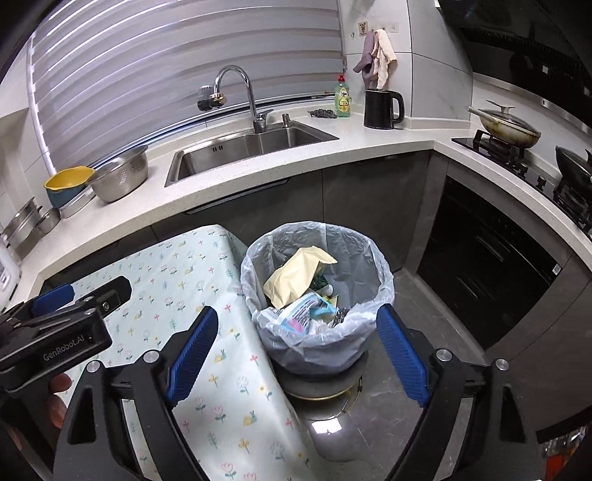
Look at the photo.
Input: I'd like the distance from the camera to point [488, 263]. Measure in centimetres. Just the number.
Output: 66.0
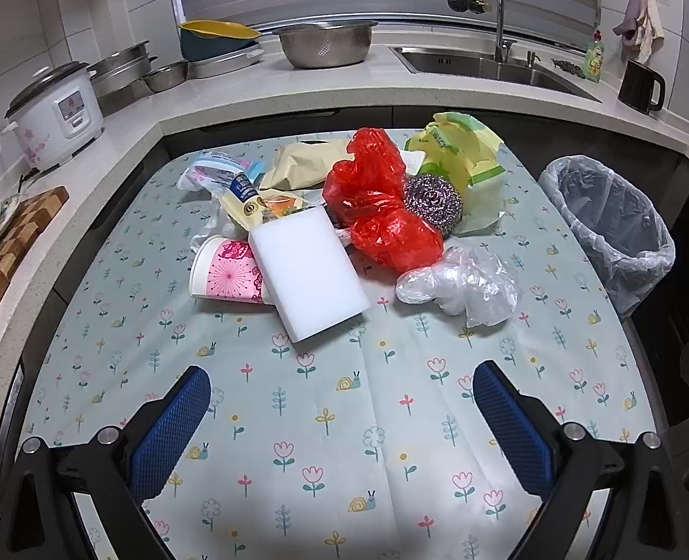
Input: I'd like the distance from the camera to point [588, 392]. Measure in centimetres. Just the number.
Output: 21.1
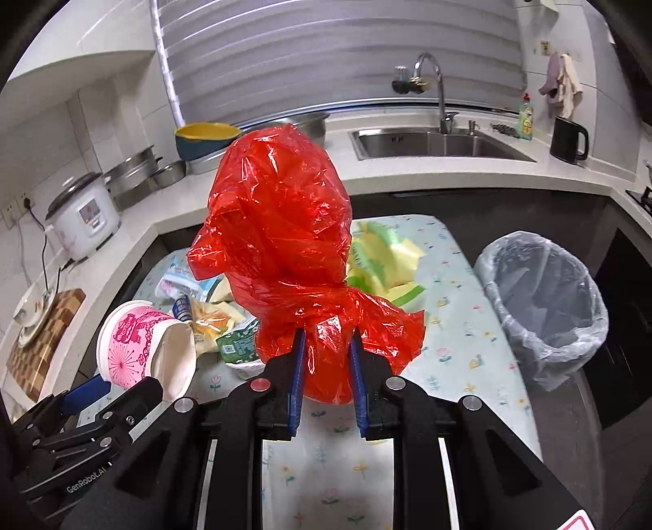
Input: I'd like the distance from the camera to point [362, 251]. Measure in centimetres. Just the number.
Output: 28.7
